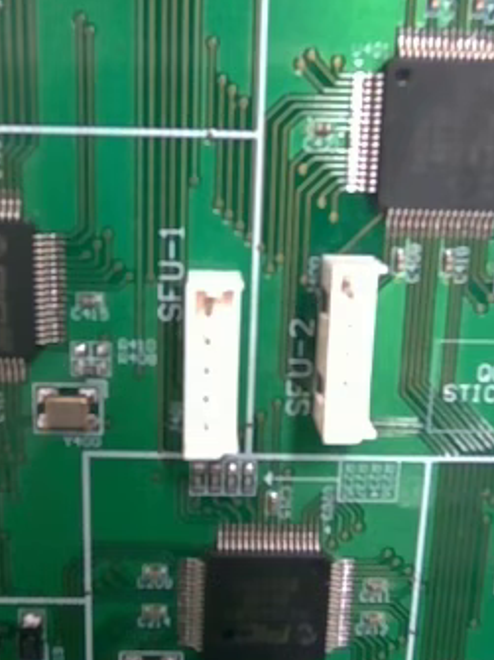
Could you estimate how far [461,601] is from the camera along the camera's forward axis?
6.3cm

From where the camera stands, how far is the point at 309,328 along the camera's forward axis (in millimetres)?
57

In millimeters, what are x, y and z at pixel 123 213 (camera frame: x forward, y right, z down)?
(54, -9, -8)

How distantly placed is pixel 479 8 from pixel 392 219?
0.59 inches

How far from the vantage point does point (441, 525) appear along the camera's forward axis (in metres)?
0.061

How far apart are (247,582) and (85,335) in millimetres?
23

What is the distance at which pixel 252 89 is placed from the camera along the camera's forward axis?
0.173 ft

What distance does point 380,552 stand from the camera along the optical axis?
0.201 ft

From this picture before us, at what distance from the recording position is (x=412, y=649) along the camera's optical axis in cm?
6.3

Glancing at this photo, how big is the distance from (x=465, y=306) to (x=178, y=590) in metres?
0.031

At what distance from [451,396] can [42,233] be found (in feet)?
0.106

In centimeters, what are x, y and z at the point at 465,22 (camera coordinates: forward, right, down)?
(5.3, 1.5, -2.1)

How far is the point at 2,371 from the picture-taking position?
0.184 ft

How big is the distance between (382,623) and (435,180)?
3.5 cm

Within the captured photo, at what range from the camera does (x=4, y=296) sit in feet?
0.177

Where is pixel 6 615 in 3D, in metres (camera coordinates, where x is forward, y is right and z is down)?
(0.061, -0.019, 0.023)

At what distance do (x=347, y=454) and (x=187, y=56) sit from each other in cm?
3.1

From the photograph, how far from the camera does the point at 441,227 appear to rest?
0.183 ft
